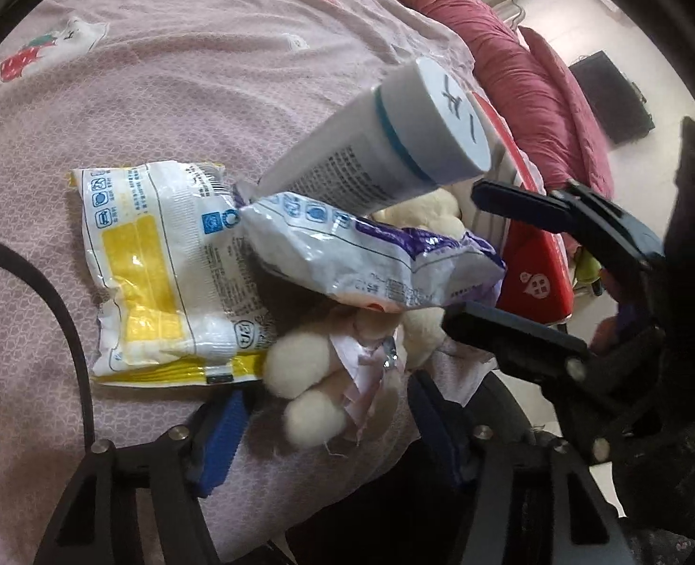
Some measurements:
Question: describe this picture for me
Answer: A close view past black gripper jaws of a small pile of packets, a white container and a plush toy on a patterned pinkish sheet.

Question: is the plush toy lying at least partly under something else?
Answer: Yes, a shiny packet is lying across it.

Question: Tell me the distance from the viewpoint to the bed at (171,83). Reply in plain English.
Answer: Looks like 11.3 centimeters.

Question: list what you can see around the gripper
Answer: A white bottle or canister, two plastic packets, a cream plush toy, a red item, pink padded fabric and a patterned sheet.

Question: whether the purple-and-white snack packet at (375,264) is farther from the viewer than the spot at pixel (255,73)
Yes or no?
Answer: No.

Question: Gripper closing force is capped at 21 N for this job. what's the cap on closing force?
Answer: 21 N

